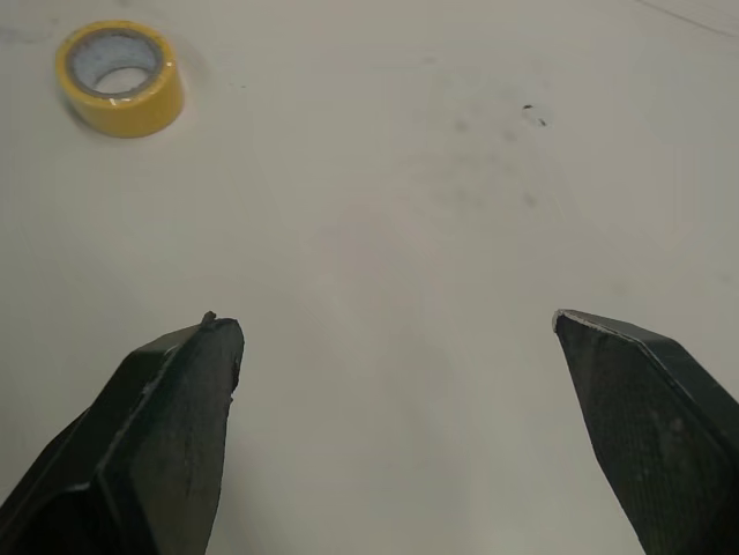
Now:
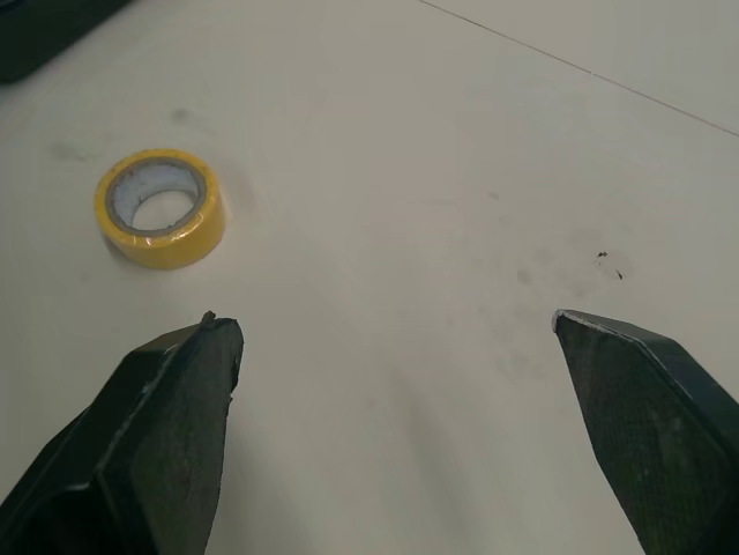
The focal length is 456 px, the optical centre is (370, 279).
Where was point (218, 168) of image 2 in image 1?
[171, 44]
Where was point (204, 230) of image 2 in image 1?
[167, 93]
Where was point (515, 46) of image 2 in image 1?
out of view
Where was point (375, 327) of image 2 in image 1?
[335, 171]
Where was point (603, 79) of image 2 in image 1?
out of view
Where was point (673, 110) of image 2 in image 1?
out of view
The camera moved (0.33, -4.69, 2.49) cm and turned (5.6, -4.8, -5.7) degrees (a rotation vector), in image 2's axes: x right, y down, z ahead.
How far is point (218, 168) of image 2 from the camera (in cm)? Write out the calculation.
In image 1: (171, 44)
Lens distortion: small
With the camera's turn undone = (171, 44) rotated by (-5.6, 4.8, 5.7) degrees = (243, 89)
Parallax in y = 89 - 168 = -79 px
Pixels from centre = 89 - 279 = -190 px
Depth = (focal length * move down - pixels from centre * move ahead) / parallax = (456 * (-4.69) - (-190) * 2.49) / (-79) = (-2138.64 - (-473.1)) / (-79) = -1665.54 / (-79) = 21.1 cm
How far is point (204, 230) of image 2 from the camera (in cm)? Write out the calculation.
In image 1: (167, 93)
Lens distortion: small
With the camera's turn undone = (167, 93) rotated by (-5.6, 4.8, 5.7) degrees = (233, 132)
Parallax in y = 132 - 230 = -98 px
Pixels from centre = 132 - 279 = -147 px
Depth = (focal length * move down - pixels from centre * move ahead) / parallax = (456 * (-4.69) - (-147) * 2.49) / (-98) = (-2138.64 - (-366.03)) / (-98) = -1772.61 / (-98) = 18.1 cm
